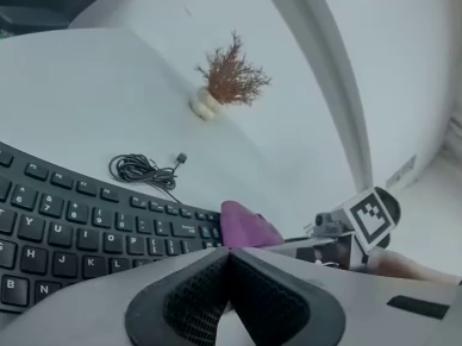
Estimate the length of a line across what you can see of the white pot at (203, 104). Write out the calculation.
True size ≈ 9.5 cm
Edge pixels: (194, 95), (214, 115)
Size in the image = √((214 − 194)² + (115 − 95)²) = 28 px
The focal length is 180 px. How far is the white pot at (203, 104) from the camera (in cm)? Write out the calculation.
Distance = focal length × true size ÷ size in the image = 180 × 9.5 ÷ 28 = 61.1 cm
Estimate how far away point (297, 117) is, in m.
1.075
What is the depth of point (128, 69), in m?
0.368
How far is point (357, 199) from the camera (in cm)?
20.4
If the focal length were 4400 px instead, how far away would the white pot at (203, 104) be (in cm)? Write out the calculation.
Distance = focal length × true size ÷ size in the image = 4400 × 9.5 ÷ 28 = 1492.9 cm
